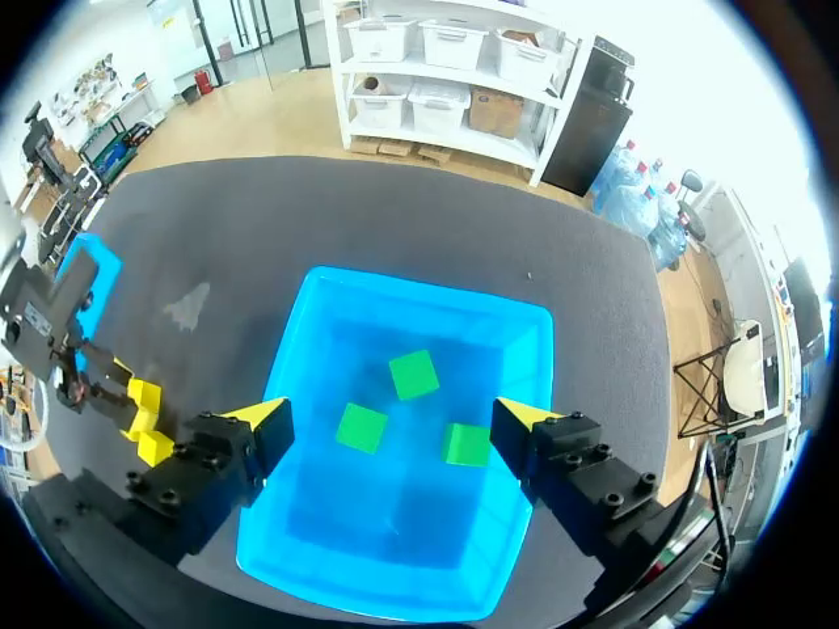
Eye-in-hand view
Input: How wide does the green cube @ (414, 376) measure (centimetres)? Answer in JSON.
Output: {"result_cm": 2.9}
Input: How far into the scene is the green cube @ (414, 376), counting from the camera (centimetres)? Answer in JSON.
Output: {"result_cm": 18.6}
